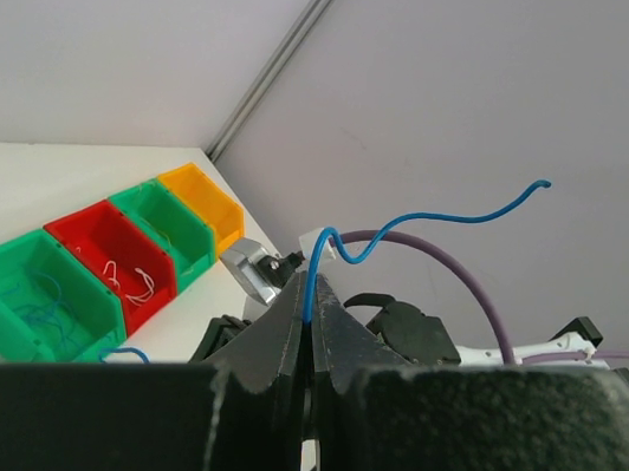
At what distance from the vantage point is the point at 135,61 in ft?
2.560

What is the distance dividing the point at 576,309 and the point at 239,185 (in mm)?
759

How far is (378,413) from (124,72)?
34.34 inches

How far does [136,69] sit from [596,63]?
76.2 centimetres

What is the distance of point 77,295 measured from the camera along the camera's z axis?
23.68 inches

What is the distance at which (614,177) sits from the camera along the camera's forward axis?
0.740 m

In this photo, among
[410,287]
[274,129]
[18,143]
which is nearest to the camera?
[18,143]

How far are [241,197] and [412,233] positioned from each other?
0.432 m

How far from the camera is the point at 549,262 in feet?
2.648

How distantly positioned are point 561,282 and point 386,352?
2.730 ft

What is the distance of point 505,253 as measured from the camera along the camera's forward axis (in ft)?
2.761

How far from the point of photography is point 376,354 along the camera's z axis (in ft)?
0.267

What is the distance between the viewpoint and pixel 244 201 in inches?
44.40

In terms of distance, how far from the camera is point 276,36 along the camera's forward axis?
0.959 meters

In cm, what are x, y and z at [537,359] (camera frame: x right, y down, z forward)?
(22.1, 12.3, 45.9)

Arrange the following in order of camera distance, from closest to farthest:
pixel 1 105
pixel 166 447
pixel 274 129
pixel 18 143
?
1. pixel 166 447
2. pixel 1 105
3. pixel 18 143
4. pixel 274 129

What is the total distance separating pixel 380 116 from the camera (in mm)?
926

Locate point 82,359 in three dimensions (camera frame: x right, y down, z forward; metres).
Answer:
(-0.277, 0.148, 0.551)

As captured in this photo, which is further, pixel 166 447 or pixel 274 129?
pixel 274 129

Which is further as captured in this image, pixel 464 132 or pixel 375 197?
pixel 375 197

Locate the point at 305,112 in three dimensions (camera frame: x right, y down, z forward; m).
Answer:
(-0.020, -0.269, 1.010)

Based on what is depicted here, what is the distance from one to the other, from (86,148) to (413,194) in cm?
62.7

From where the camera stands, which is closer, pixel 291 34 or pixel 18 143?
pixel 18 143
